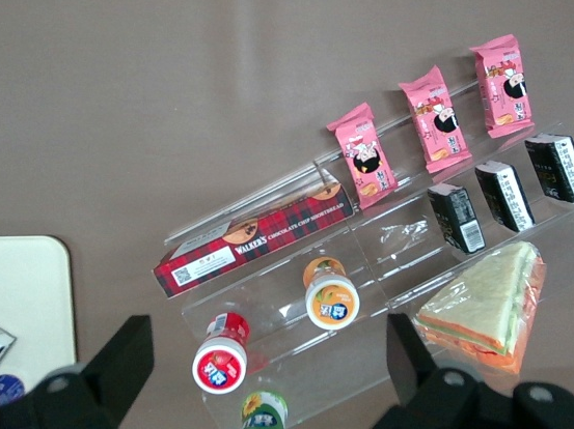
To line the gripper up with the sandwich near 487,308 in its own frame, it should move 0.179 metres to the right and 0.087 metres down.
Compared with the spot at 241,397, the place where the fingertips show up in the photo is higher.
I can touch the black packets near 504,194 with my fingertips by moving 0.233 metres to the right, 0.003 metres up and 0.282 metres forward.
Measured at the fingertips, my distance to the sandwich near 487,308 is 0.278 metres.
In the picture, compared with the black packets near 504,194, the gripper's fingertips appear lower.
